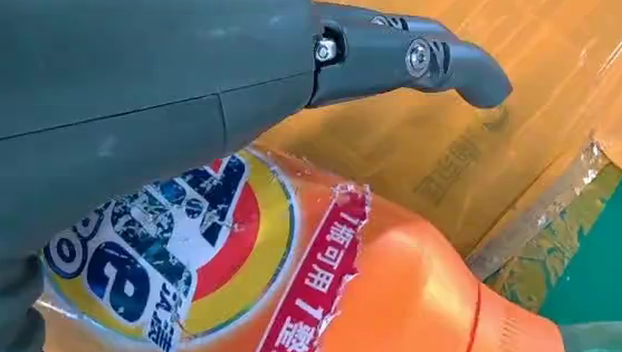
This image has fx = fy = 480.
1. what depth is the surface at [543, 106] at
roughly 19.0 centimetres
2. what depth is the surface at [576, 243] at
roughly 16.6 centimetres
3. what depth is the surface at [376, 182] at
roughly 18.7 centimetres
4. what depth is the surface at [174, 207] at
roughly 11.9 centimetres
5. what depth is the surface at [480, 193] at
roughly 17.9 centimetres
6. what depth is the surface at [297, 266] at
roughly 11.0 centimetres
